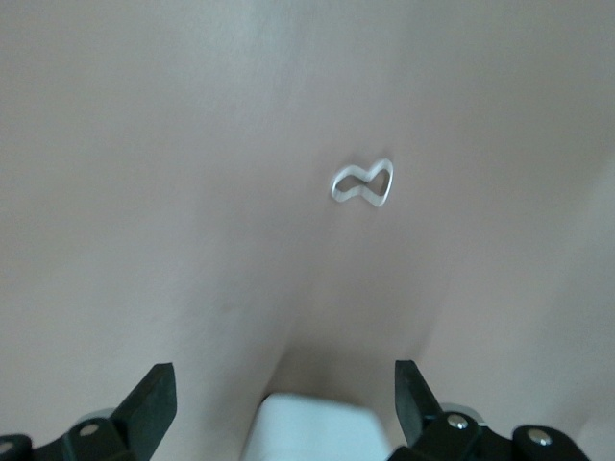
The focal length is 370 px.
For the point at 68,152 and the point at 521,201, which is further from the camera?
the point at 521,201

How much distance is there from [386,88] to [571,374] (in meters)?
0.43

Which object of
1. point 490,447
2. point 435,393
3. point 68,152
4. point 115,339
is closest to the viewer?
point 490,447

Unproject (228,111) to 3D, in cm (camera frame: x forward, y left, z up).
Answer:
(33.6, 7.4, 10.9)

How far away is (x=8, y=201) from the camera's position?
0.33 m

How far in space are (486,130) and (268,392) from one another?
367mm

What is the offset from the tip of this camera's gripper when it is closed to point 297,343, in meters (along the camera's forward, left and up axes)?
(0.247, 0.003, -0.063)

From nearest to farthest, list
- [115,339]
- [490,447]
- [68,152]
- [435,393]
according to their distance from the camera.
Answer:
[490,447] → [68,152] → [115,339] → [435,393]

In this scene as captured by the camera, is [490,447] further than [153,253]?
No

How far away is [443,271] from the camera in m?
0.41

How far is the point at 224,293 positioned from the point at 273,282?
0.05m

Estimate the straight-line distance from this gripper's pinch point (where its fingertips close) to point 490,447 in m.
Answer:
0.09

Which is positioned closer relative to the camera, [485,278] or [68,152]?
[68,152]

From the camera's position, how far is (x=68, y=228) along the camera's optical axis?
0.35 meters

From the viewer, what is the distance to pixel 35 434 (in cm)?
40.2

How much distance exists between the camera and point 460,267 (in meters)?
0.41

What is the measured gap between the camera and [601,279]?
0.44m

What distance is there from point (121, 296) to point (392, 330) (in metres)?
0.29

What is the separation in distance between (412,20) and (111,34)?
0.855ft

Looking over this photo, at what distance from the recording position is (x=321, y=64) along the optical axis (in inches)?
13.16

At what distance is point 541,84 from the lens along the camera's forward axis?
0.36 metres

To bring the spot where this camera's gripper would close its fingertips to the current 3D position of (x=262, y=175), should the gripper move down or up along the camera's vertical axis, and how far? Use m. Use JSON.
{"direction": "up", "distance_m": 0.114}

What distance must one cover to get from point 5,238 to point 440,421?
0.40 metres

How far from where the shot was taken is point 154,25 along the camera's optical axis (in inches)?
12.19

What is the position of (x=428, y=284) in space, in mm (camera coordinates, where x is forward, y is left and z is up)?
(411, -131, -58)

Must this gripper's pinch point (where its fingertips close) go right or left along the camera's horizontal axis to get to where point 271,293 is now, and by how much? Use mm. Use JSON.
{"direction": "left", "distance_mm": 30}

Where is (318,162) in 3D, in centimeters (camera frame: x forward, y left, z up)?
(35.9, -0.8, 6.7)
